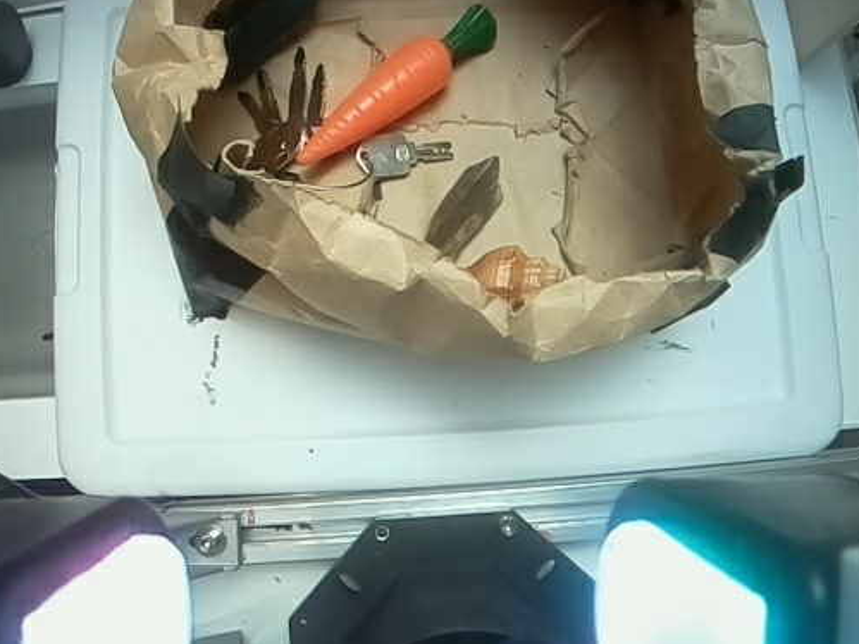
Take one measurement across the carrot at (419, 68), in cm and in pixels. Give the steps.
Physical size ≈ 13.1 cm
Edges: (297, 161), (491, 15)
Size in pixels = √((491 − 297)² + (161 − 15)²) = 243 px
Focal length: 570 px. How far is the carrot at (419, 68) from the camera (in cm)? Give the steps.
Depth = focal length × physical size ÷ size in pixels = 570 × 13.1 ÷ 243 = 30.7 cm
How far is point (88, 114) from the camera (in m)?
0.323
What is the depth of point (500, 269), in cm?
28.3
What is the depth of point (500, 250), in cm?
29.0
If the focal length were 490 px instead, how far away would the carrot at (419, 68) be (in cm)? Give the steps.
Depth = focal length × physical size ÷ size in pixels = 490 × 13.1 ÷ 243 = 26.4 cm
